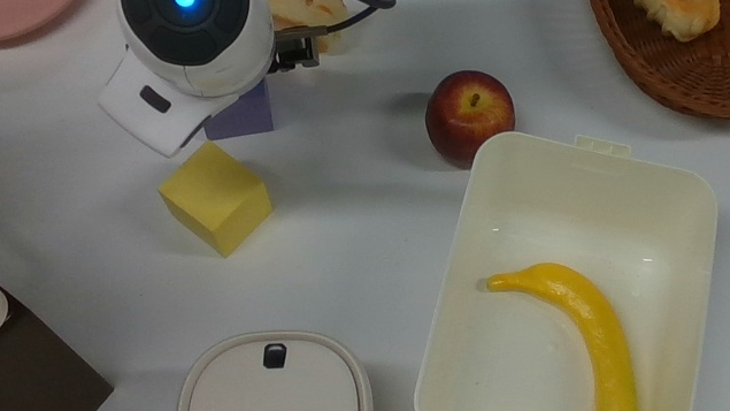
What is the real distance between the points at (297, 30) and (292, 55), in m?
0.024
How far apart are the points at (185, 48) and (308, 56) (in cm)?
25.2
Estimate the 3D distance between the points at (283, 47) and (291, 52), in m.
0.014
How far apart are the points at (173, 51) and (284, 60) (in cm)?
28.9
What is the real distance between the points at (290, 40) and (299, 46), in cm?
0.9
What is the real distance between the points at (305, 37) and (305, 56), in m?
0.015
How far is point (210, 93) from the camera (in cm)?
68.1
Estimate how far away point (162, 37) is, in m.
0.564
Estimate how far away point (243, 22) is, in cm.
57.0
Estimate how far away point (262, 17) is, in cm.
59.5
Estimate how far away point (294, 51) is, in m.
0.825
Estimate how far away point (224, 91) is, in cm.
68.7
